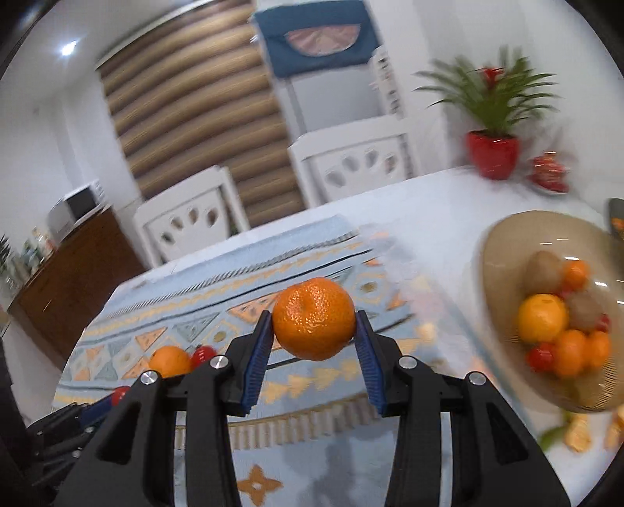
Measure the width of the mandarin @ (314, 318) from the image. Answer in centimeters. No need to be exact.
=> The mandarin @ (314, 318): about 4 centimeters.
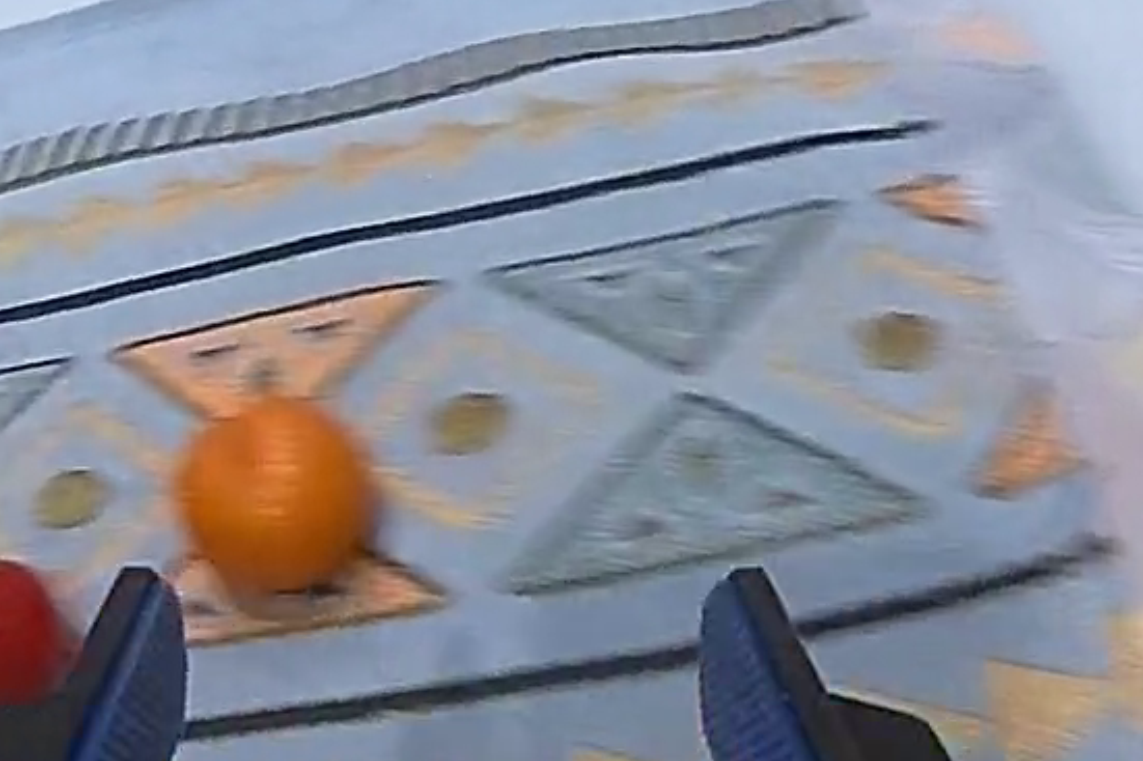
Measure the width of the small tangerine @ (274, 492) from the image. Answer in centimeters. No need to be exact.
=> The small tangerine @ (274, 492): about 4 centimeters.
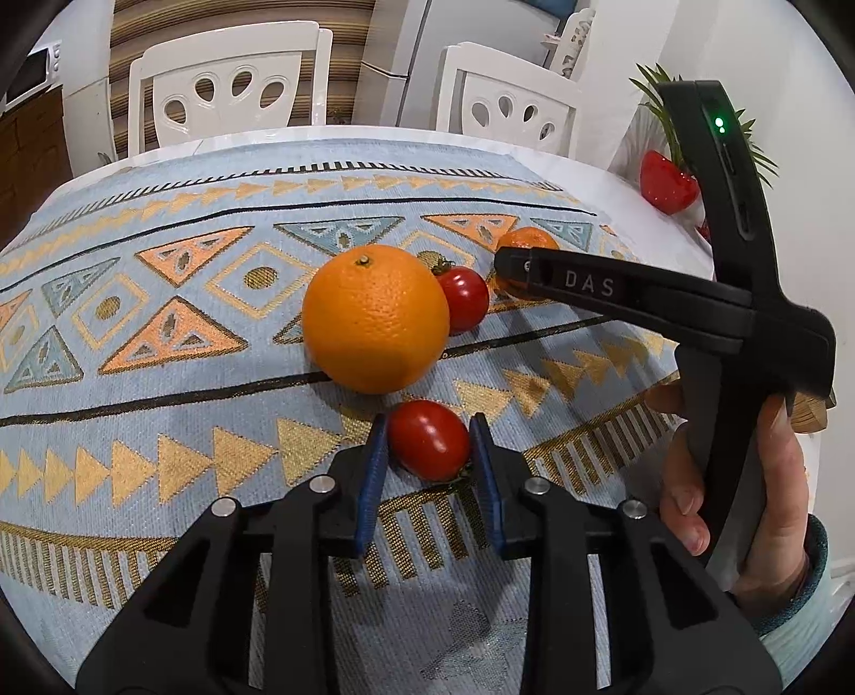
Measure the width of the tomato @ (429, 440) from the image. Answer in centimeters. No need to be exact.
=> The tomato @ (429, 440): about 3 centimeters.
